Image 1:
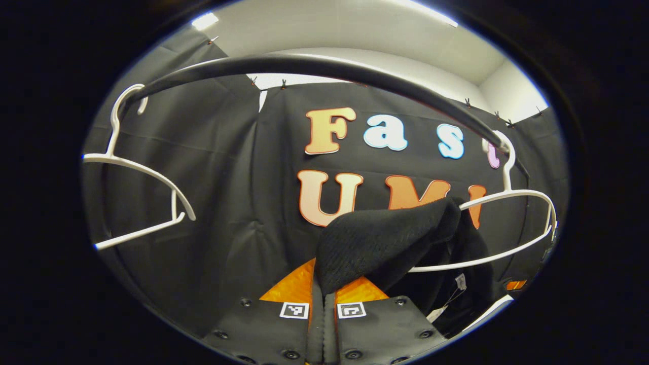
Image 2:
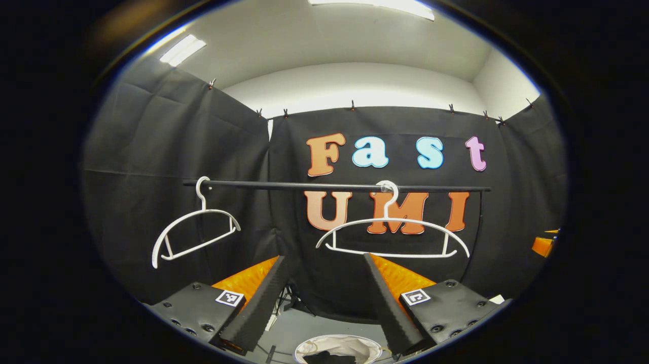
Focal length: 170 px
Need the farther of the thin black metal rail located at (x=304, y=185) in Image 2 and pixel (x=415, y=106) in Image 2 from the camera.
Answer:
The farther one is pixel (x=415, y=106) in Image 2.
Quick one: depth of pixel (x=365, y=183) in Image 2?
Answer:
102.7 cm, roughly.
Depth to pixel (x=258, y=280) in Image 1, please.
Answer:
It's 80.7 cm away.
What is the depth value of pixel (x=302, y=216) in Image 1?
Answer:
87.6 cm.
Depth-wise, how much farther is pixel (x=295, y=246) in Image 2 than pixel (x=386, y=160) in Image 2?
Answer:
Roughly 16.9 cm.
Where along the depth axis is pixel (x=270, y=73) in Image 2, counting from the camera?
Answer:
186.8 cm, roughly.
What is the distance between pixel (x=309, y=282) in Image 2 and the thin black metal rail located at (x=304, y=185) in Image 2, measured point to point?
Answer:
Close to 117.6 cm.
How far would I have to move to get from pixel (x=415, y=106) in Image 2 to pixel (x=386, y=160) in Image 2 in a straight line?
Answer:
Best guess: 63.0 cm.
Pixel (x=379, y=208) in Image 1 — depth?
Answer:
That's 77.3 cm.
